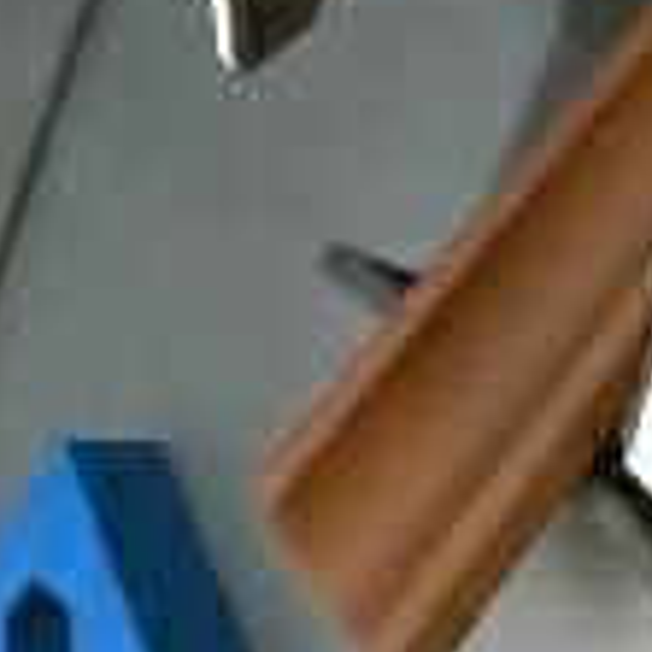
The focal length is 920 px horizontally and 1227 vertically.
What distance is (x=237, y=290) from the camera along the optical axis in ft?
1.201

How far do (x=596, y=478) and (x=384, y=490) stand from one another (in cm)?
5.4

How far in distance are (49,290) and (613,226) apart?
0.278m

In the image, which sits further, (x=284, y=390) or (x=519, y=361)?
(x=284, y=390)

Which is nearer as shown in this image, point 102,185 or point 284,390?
point 284,390

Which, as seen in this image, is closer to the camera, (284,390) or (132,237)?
(284,390)

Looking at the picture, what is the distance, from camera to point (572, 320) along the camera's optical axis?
0.225 meters

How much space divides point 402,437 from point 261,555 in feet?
0.484

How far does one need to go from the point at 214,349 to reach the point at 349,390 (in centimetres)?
16.8

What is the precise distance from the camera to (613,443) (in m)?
0.241

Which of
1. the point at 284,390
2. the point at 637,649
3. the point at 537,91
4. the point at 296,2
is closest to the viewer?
the point at 296,2

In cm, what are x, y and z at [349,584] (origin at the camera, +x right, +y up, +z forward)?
(0.5, -4.4, 20.6)

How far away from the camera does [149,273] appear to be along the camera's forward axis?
394mm

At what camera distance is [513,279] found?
23.0cm

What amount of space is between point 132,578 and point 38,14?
19.9 centimetres

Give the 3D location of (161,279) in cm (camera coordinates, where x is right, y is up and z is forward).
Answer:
(-6.8, 1.4, 39.0)

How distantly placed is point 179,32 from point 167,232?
63 mm

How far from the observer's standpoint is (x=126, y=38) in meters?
0.412

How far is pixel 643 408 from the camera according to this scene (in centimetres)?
12.4

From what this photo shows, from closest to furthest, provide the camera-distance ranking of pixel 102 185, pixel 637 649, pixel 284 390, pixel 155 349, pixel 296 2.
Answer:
pixel 296 2 < pixel 637 649 < pixel 284 390 < pixel 155 349 < pixel 102 185

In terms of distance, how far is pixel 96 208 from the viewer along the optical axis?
0.416 meters

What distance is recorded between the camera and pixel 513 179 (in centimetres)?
23.0

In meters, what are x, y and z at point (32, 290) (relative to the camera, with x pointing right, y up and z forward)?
(-0.135, 0.012, 0.436)
